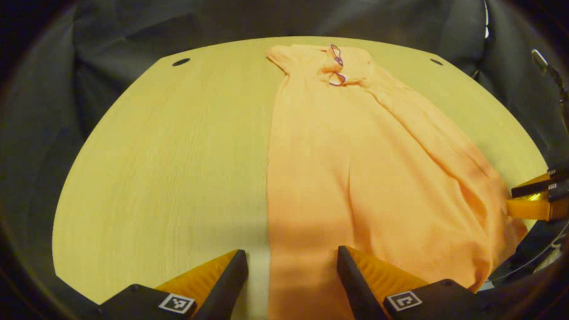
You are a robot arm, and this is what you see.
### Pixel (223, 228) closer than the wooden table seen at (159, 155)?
yes

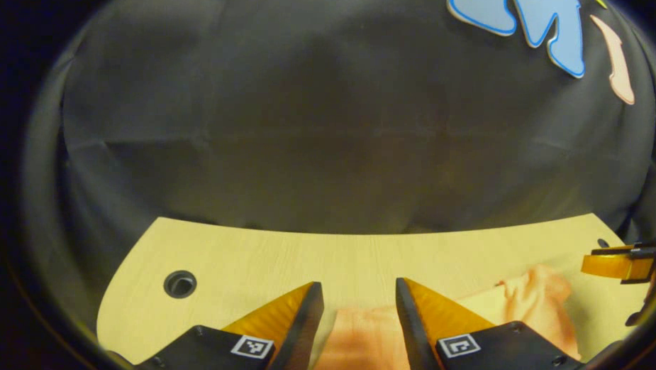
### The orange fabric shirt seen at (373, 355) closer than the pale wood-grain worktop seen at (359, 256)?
yes

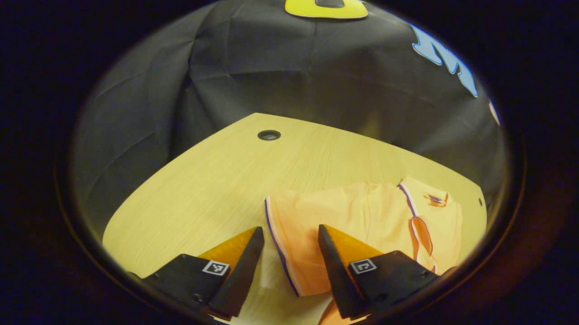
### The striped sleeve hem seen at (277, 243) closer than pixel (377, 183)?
yes

